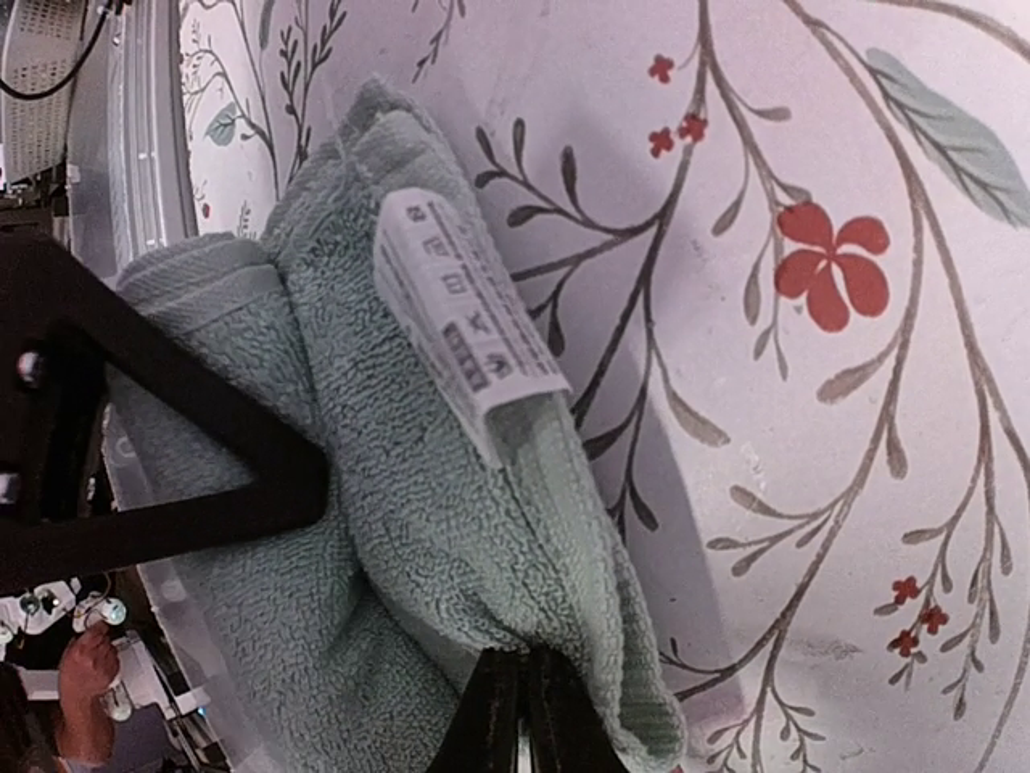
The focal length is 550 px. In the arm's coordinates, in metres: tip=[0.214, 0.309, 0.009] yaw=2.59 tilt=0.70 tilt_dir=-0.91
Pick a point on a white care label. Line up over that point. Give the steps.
White care label: at (453, 297)
Where the gripper would land: (545, 645)
Error right in the picture ≈ -0.005 m
Error up in the picture ≈ 0.067 m
Picture right, in the arm's axes = (cos(yaw), sin(yaw)) = (cos(2.59), sin(2.59)) = (-0.852, 0.524)
Picture up, in the arm's axes = (-sin(yaw), cos(yaw)) = (-0.524, -0.852)
Move = error right × picture right + error up × picture up = -0.005 × (-0.852, 0.524) + 0.067 × (-0.524, -0.852) = (-0.031, -0.060) m
Goal = tip + move = (0.214, 0.309) + (-0.031, -0.060) = (0.183, 0.249) m
Distance to move = √((-0.031)² + (-0.060)²) = 0.068 m
Lined up before moving (within 0.02 m)? 0.068 ≥ 0.02, so no
